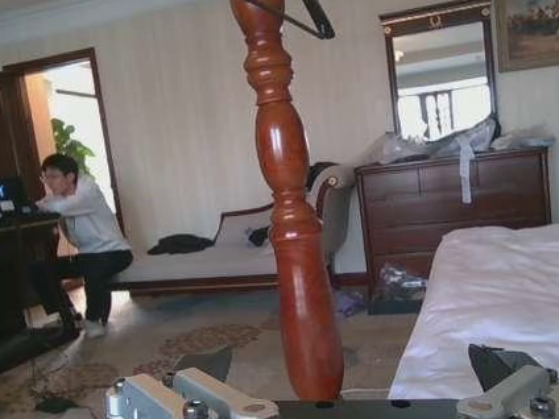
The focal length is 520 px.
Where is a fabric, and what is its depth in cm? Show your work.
Position in the image: (91, 228)
Endpoints: (66, 235), (110, 209)
Size in the image = sqrt((110 - 66)^2 + (235 - 209)^2) = 51 px
True size: about 33.0 cm
Depth = focal length * true size / size in the image = 520 * 33.0 / 51 = 336.5 cm
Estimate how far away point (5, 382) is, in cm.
269.3
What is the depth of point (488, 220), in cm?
322.6
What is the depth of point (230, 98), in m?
4.051
